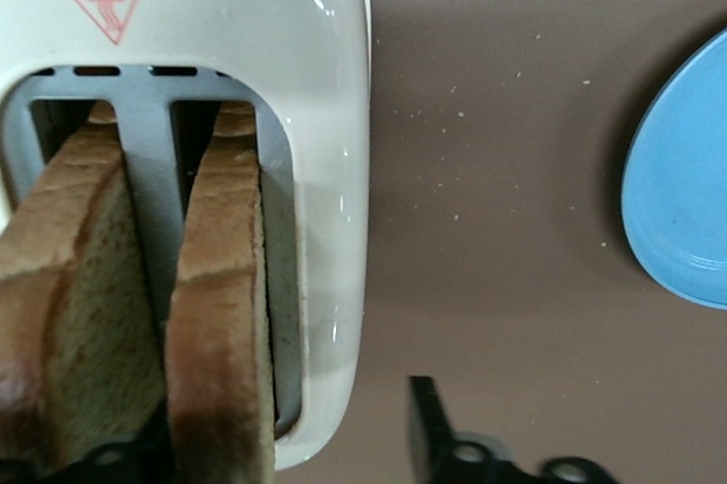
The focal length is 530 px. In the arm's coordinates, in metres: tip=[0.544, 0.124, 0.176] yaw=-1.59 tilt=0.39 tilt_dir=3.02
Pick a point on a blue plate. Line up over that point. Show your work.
Blue plate: pixel (697, 180)
Where the gripper would land: (310, 346)
Error right in the picture ≈ 0.220 m
Error up in the picture ≈ -0.009 m (as if seen from straight overhead; perspective puts the point's pixel above the landing spot)
Picture right, in the arm's axes = (cos(yaw), sin(yaw)) = (cos(-1.59), sin(-1.59)) = (-0.019, -1.000)
Picture up, in the arm's axes = (-sin(yaw), cos(yaw)) = (1.000, -0.019)
Move = error right * picture right + error up * picture up = 0.220 * (-0.019, -1.000) + (-0.009) * (1.000, -0.019) = (-0.013, -0.220) m
Goal = tip + move = (0.544, 0.124) + (-0.013, -0.220) = (0.531, -0.096) m
Length of the move = sqrt((-0.013)^2 + (-0.220)^2) = 0.220 m
Lined up already (within 0.02 m)? 0.220 >= 0.02, so no
